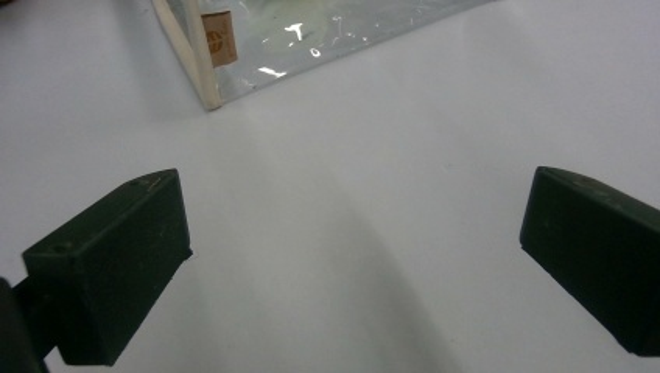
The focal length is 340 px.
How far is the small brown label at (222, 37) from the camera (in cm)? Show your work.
Actual size: about 1.5 cm
Edge pixels: (207, 41), (232, 35)
Size in pixels = sqrt((232 - 207)^2 + (41 - 35)^2) = 26 px
Depth = focal length * actual size / size in pixels = 340 * 1.5 / 26 = 19.6 cm
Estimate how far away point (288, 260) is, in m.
0.171
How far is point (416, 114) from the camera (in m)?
0.215
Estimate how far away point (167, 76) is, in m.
0.244
